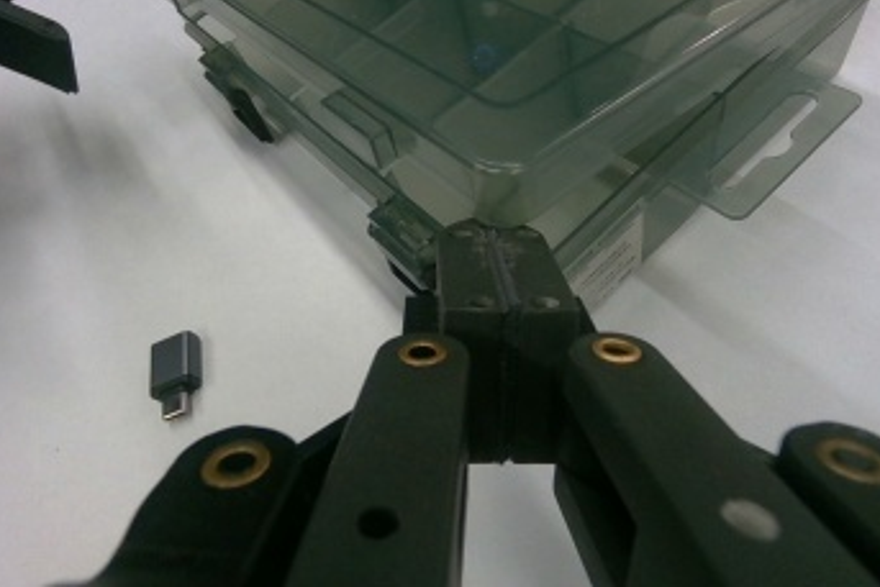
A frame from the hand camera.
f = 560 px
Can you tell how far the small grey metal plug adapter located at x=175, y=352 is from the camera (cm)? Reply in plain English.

The depth of the small grey metal plug adapter located at x=175, y=352 is 17.1 cm.

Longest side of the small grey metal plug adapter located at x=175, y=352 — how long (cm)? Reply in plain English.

The longest measurement of the small grey metal plug adapter located at x=175, y=352 is around 2.5 cm.

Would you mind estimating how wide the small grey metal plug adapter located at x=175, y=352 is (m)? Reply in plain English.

The span of the small grey metal plug adapter located at x=175, y=352 from edge to edge is 0.015 m.

